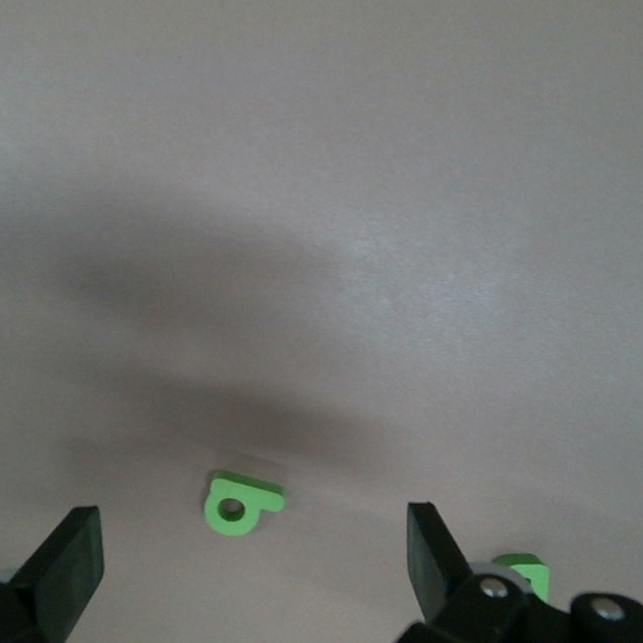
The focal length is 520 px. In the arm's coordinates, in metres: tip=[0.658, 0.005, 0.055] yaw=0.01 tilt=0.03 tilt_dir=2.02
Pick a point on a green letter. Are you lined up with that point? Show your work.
Green letter: at (240, 505)
Going straight down, the gripper lands at: (264, 448)
Offset right in the picture ≈ -0.011 m
Offset up in the picture ≈ -0.026 m
Picture right, in the arm's axes = (cos(yaw), sin(yaw)) = (cos(0.01), sin(0.01)) = (1.000, 0.010)
Picture up, in the arm's axes = (-sin(yaw), cos(yaw)) = (-0.010, 1.000)
Move = offset right × picture right + offset up × picture up = -0.011 × (1.000, 0.010) + (-0.026) × (-0.010, 1.000) = (-0.011, -0.026) m
New position = tip + move = (0.658, 0.005) + (-0.011, -0.026) = (0.647, -0.021) m
Distance to move = √((-0.011)² + (-0.026)²) = 0.028 m
Lined up (within 0.02 m)? 0.028 ≥ 0.02, so no
